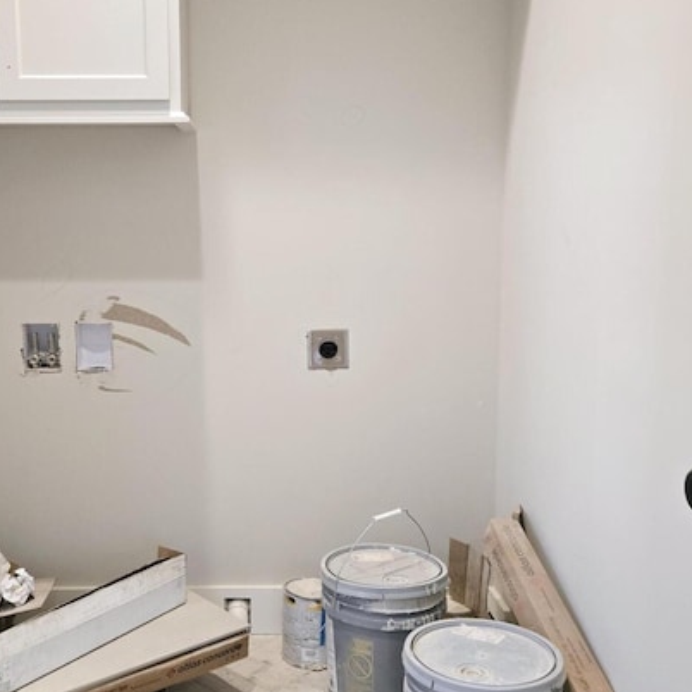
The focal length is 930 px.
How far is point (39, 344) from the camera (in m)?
2.82
